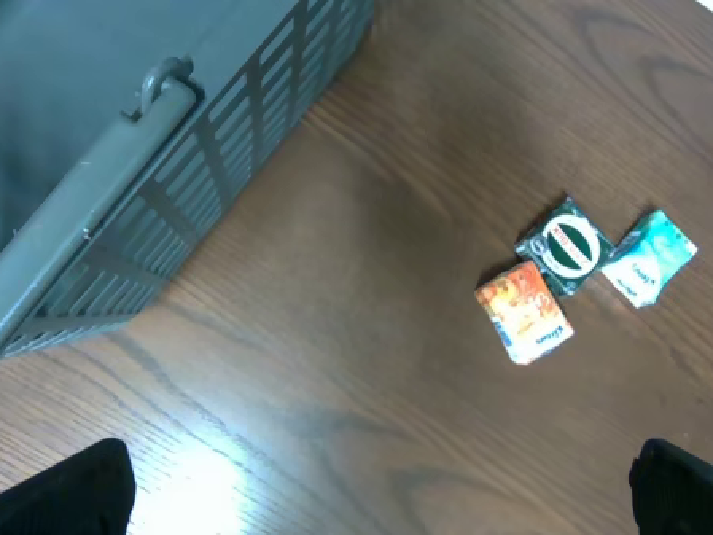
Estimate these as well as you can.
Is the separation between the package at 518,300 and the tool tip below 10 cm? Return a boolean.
false
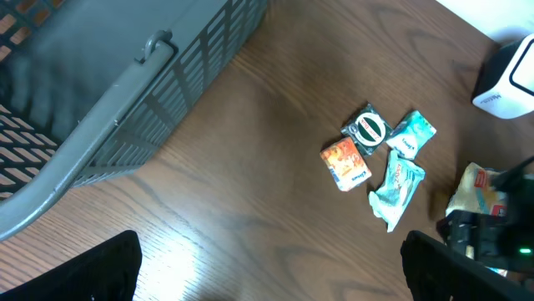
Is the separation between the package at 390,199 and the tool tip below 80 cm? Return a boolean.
true
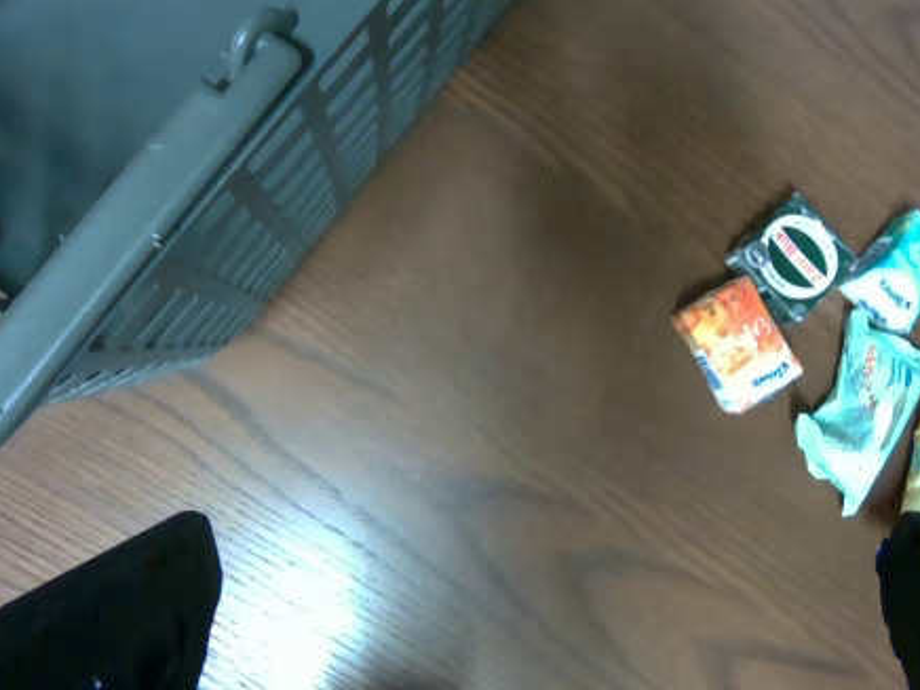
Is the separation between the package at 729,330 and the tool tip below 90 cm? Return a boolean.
true
